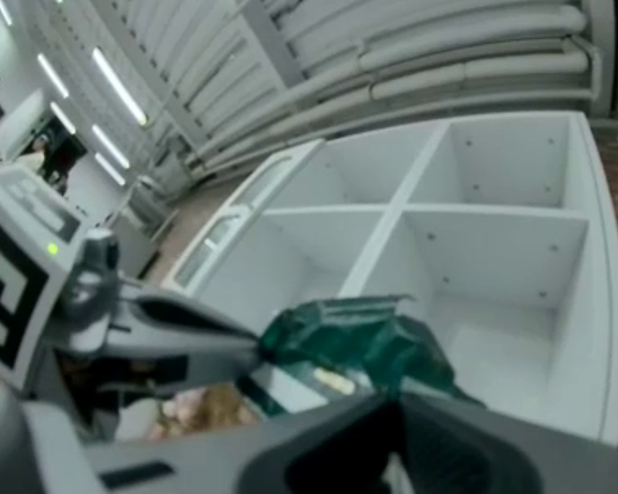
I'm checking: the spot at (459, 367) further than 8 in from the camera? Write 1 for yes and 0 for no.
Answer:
1
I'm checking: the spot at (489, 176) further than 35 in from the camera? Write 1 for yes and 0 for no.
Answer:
0
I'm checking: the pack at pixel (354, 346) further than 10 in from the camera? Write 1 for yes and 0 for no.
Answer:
0
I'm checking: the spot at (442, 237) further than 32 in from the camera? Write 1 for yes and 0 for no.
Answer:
0
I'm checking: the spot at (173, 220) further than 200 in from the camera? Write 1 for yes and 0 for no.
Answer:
0
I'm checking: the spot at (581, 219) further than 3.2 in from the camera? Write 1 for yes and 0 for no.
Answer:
1
